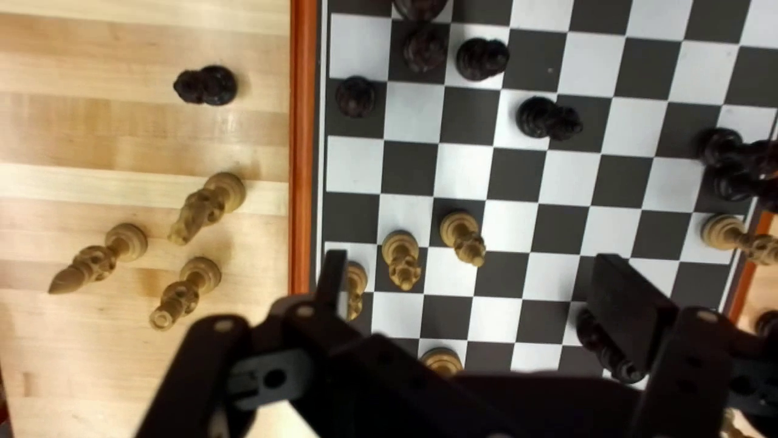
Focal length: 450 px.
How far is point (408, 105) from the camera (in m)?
0.32
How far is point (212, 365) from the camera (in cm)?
9.2
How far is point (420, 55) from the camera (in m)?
0.30
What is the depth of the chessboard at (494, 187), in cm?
34.2
